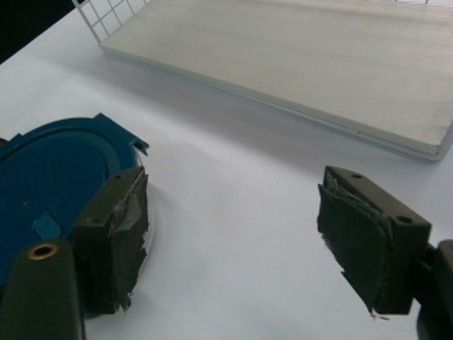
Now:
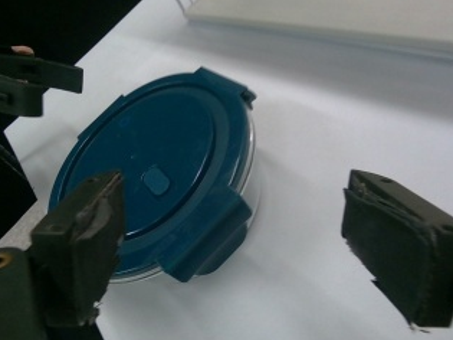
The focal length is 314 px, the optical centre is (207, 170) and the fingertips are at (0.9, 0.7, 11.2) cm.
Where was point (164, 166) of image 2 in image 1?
[56, 214]
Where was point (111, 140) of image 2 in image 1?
[4, 185]
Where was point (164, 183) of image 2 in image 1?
[55, 232]
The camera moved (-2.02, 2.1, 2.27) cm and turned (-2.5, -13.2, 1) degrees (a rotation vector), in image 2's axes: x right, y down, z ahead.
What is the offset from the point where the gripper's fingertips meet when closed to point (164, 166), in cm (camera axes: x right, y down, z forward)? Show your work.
Same point in image 1: (56, 214)
Lens distortion: small
Without the rotation = (56, 214) rotated by (2.5, 13.2, -1) degrees = (139, 199)
Parallax in y = 199 − 166 = 33 px
Pixels from centre = 199 − 170 = 29 px
Depth = (focal length × move down − pixels from centre × move ahead) / parallax = (314 × 2.1 − 29 × 2.27) / 33 = (659.4 − 65.83) / 33 = 593.57 / 33 = 18.0 cm
Right of the camera = (x − centre x) × depth / focal length = (164 − 207) × 18.0 / 314 = -2.5 cm
Down from the camera = (y − centre y) × depth / focal length = (166 − 170) × 18.0 / 314 = -0.2 cm
From the fingertips = (right, down, depth) − fingertips = (-2.5, -0.2, 18.0) − (0.9, 0.7, 11.2) = (-3.4, -0.9, 6.8) cm
Between the fingers? no
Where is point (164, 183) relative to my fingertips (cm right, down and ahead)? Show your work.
Same point in image 1: (55, 232)
Lens distortion: small
Without the rotation = (55, 232) rotated by (2.5, 13.2, -1) degrees = (138, 215)
Parallax in y = 215 − 183 = 32 px
Pixels from centre = 215 − 170 = 45 px
Depth = (focal length × move down − pixels from centre × move ahead) / parallax = (314 × 2.1 − 45 × 2.27) / 32 = (659.4 − 102.15) / 32 = 557.25 / 32 = 17.4 cm
Right of the camera = (x − centre x) × depth / focal length = (164 − 207) × 17.4 / 314 = -2.4 cm
Down from the camera = (y − centre y) × depth / focal length = (183 − 170) × 17.4 / 314 = 0.7 cm
From the fingertips = (right, down, depth) − fingertips = (-2.4, 0.7, 17.4) − (0.9, 0.7, 11.2) = (-3.3, 0.0, 6.2) cm
Between the fingers? no
